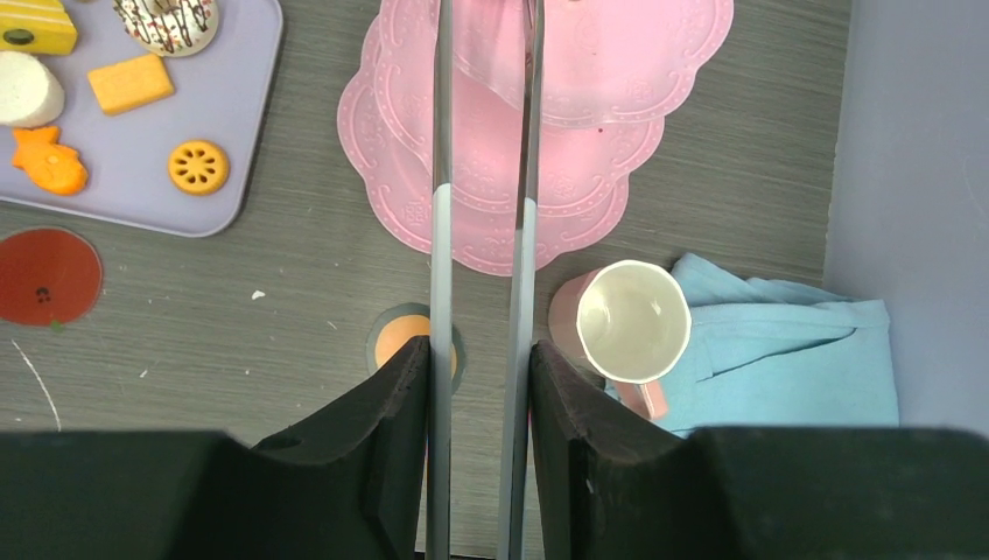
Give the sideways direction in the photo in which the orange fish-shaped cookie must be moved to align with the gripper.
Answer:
right
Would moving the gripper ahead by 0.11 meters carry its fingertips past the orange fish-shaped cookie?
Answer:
No
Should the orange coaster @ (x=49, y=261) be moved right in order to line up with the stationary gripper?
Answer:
Yes
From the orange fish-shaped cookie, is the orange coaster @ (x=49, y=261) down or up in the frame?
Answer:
down
